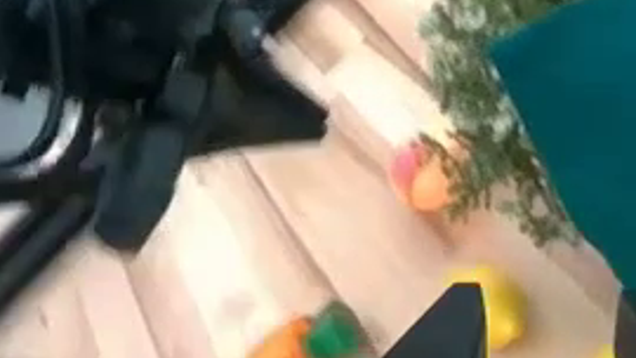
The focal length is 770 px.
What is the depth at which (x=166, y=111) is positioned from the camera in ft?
1.151

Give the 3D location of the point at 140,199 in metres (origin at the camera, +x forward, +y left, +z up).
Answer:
(0.323, 0.069, -0.008)

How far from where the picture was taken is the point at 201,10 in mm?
338

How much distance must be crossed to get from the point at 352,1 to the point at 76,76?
0.369 metres

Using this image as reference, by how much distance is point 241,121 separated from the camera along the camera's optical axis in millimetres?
389

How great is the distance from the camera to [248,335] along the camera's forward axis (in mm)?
537

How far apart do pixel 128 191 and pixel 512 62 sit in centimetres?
17.4

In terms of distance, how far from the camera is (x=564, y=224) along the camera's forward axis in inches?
11.17

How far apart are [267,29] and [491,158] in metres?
0.461

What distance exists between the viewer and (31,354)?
691 mm

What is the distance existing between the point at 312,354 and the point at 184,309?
0.173 metres

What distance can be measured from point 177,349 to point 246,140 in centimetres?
23.8

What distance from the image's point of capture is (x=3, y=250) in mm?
774

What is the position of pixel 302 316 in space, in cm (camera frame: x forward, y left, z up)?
(46.8, 0.7, -8.3)

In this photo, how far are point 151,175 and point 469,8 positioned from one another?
15.0 centimetres

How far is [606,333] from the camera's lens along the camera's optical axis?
36.9cm

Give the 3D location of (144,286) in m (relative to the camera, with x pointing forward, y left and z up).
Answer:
(0.641, 0.133, -0.086)

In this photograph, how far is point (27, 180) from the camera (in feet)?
2.336
